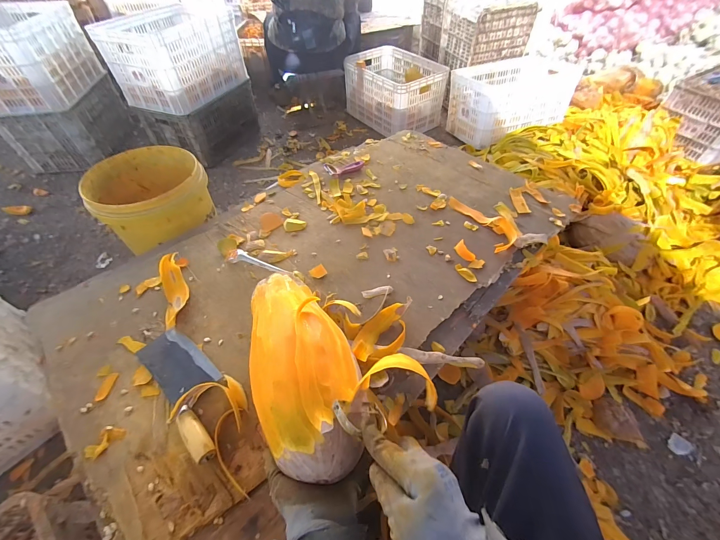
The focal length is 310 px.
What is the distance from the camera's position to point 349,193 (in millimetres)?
888

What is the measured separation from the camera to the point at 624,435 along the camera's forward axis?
2.489 ft

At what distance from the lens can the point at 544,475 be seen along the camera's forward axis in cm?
36.2

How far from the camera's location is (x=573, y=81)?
1479 millimetres

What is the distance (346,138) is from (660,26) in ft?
6.414

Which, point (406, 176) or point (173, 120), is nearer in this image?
point (406, 176)

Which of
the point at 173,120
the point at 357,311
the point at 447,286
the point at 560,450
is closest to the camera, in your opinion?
the point at 560,450

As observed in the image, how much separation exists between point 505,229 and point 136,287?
893mm

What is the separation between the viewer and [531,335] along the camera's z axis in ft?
2.900

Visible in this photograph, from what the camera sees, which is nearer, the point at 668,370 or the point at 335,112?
the point at 668,370

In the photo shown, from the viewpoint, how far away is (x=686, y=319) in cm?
93.8

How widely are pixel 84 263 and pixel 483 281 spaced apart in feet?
4.992

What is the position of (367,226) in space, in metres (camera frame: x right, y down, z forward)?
(0.019, -0.115, 0.809)

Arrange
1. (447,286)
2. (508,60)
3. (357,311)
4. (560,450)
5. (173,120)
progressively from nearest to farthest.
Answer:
1. (560,450)
2. (357,311)
3. (447,286)
4. (173,120)
5. (508,60)

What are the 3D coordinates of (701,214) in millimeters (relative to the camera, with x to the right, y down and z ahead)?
(1289, -211, 1158)

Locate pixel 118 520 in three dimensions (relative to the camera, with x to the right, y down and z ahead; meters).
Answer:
(-0.337, 0.350, 0.428)

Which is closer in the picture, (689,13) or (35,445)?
(35,445)

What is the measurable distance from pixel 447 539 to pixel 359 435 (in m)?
0.119

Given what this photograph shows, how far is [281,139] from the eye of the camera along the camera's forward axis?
1.755 m

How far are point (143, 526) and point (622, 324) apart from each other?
113.5 cm

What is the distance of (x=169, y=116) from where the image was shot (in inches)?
55.69

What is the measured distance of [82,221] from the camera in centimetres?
139.5

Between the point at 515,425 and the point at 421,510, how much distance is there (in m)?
0.186
